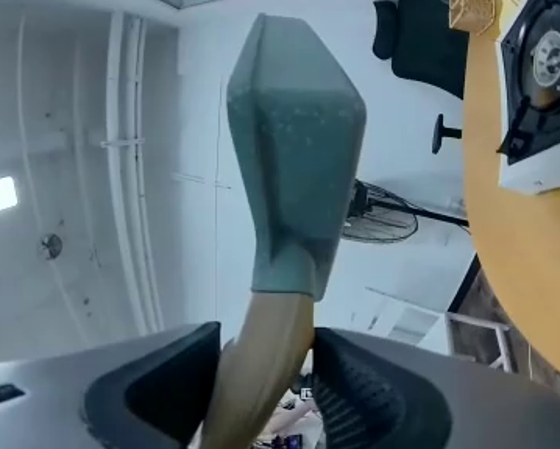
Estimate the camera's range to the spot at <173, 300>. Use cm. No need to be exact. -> The camera sees the spot at <173, 300> at a depth of 269 cm.
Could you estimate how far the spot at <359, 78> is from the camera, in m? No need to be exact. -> From the lens, the spot at <359, 78> is about 1.18 m away.
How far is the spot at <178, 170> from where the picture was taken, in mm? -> From the lens, the spot at <178, 170> is about 1949 mm away.
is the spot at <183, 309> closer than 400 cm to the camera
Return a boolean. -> true
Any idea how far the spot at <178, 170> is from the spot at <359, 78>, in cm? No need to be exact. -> Taking depth into account, the spot at <178, 170> and the spot at <359, 78> are 162 cm apart.
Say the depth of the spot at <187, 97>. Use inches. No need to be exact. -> The spot at <187, 97> appears at a camera distance of 65 in.
